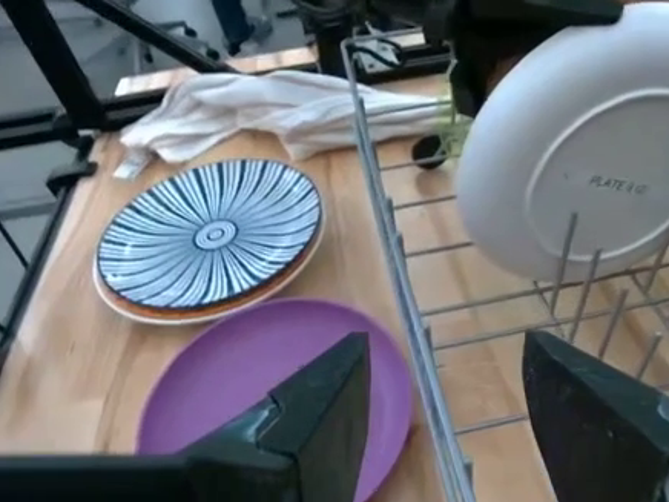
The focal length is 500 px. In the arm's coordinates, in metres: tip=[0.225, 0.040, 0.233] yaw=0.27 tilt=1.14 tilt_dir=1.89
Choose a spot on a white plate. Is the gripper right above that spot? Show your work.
White plate: pixel (611, 125)
Spot straight below the gripper: below the image
Gap right in the image ≈ 0.095 m
Gap up in the image ≈ 0.180 m
Image right, in the arm's axes = (cos(yaw), sin(yaw)) = (cos(0.27), sin(0.27)) = (0.964, 0.267)
Image up, in the arm's axes = (-sin(yaw), cos(yaw)) = (-0.267, 0.964)
Move = gap right × image right + gap up × image up = 0.095 × (0.964, 0.267) + 0.180 × (-0.267, 0.964) = (0.044, 0.199) m
Target = tip + move = (0.225, 0.040) + (0.044, 0.199) = (0.269, 0.239) m
Distance to move = √(0.044² + 0.199²) = 0.204 m
Lined up (within 0.02 m)? 0.204 ≥ 0.02, so no
